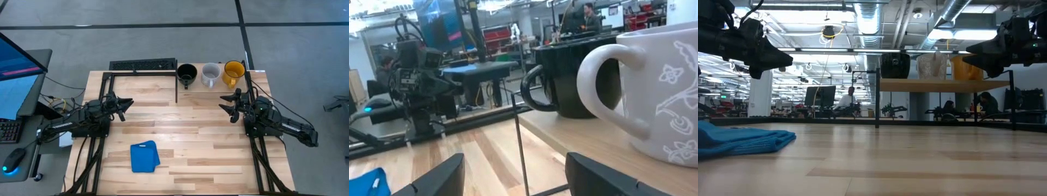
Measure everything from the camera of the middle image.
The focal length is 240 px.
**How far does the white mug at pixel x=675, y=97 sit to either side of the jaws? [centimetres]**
Right 10.4 cm.

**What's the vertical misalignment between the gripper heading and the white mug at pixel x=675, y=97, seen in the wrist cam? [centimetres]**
Up 1.7 cm.

